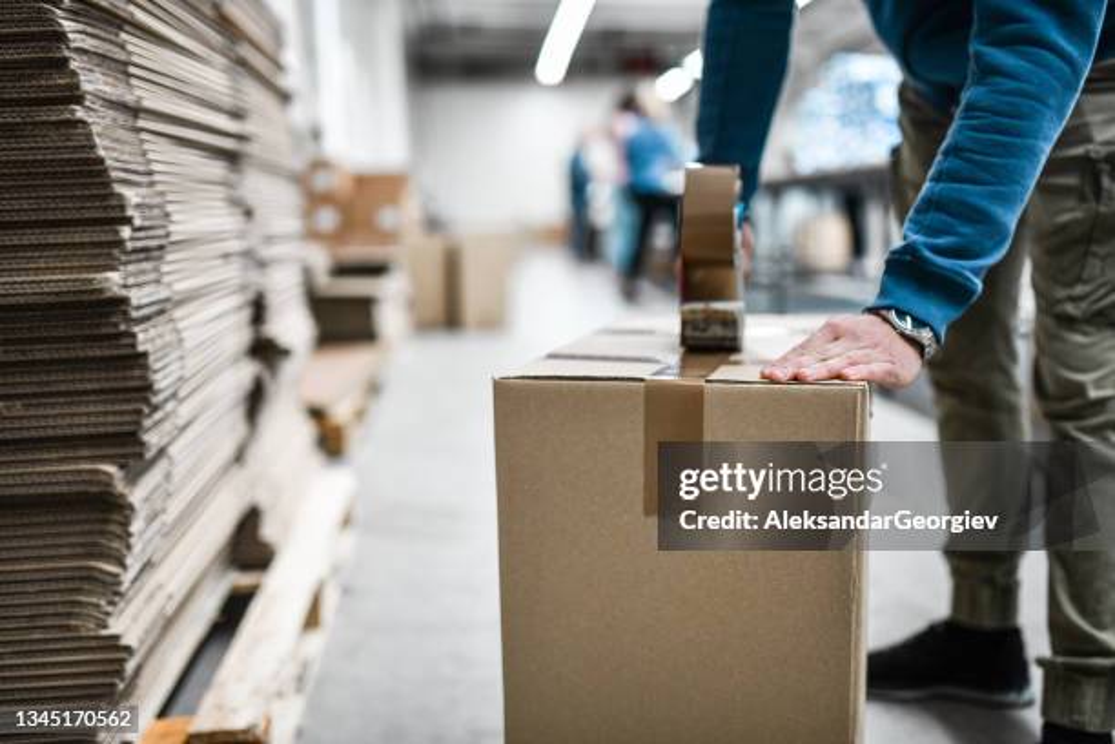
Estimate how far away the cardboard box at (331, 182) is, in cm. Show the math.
Endpoints: (303, 179), (353, 179)
True span ≈ 25.4 cm
Span in the image = 353 - 303 = 50 px
Focal length ≈ 900 px
Depth = focal length × true span / span in the image = 900 × 25.4 / 50 = 457.2 cm
